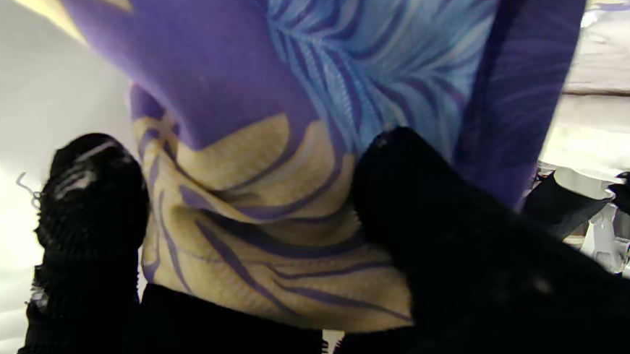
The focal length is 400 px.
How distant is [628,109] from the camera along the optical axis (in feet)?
1.733

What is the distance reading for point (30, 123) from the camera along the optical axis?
0.505 meters

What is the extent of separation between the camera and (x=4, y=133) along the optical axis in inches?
18.80

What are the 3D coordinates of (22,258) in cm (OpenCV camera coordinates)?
(-46.1, 13.1, 56.3)

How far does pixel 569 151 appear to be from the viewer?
579 millimetres

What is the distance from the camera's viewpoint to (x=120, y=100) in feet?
2.127

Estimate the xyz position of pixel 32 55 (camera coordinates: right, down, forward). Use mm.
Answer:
(-398, -172, 496)

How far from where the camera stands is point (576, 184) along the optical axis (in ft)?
1.977

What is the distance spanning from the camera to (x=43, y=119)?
523 mm

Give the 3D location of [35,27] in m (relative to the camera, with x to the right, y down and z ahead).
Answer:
(-0.392, -0.211, 0.492)

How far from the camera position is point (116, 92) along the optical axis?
63.9 centimetres

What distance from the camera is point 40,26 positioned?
1.633 ft
